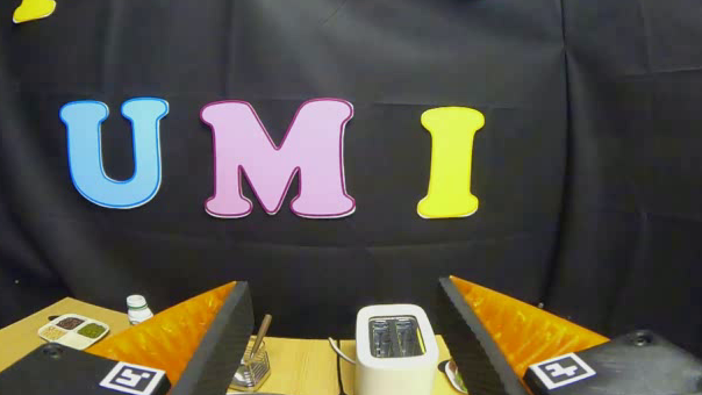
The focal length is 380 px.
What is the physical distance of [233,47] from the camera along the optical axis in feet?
2.731

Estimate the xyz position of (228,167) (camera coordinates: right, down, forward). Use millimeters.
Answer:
(-303, -75, 886)

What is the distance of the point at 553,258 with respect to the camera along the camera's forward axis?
105.1cm

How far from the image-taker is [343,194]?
3.020ft

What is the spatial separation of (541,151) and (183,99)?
996 millimetres

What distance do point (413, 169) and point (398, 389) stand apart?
597 millimetres

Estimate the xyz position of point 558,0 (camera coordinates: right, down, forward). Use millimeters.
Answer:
(697, -679, 913)

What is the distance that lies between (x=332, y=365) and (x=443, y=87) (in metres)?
0.798

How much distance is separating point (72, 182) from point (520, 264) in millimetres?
1284

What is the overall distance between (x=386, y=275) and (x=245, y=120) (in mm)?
580

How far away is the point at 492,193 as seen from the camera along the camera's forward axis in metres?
0.970

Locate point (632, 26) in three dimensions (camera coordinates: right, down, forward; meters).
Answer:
(0.820, -0.486, 0.726)

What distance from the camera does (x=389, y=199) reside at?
3.070 feet

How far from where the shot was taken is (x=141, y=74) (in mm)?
802

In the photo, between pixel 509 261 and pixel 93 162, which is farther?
pixel 509 261

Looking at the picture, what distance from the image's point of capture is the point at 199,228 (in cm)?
93.5

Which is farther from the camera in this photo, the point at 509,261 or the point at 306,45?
the point at 509,261

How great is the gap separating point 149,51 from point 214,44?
18.2 centimetres

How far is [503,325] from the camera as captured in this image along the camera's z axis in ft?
0.349

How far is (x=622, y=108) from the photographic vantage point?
2.688 ft
